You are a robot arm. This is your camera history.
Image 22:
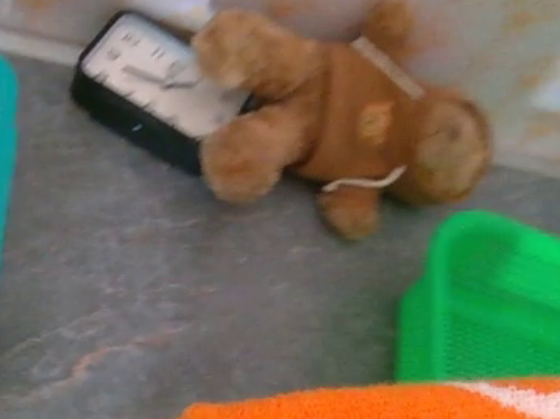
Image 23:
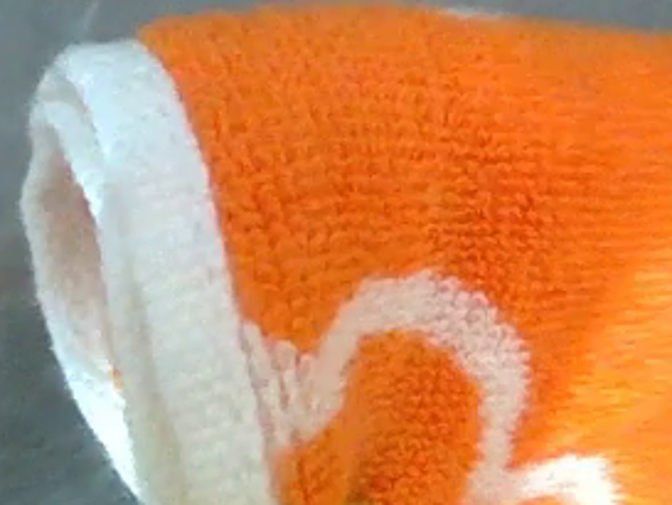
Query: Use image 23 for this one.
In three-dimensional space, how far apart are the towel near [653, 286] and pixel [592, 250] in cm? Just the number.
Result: 1.1
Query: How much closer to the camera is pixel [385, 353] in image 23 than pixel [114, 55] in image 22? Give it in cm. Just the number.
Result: 44.2
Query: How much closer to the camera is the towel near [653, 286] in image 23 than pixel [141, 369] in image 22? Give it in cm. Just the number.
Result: 32.8
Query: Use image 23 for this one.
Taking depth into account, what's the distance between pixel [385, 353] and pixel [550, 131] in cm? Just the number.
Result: 3.3
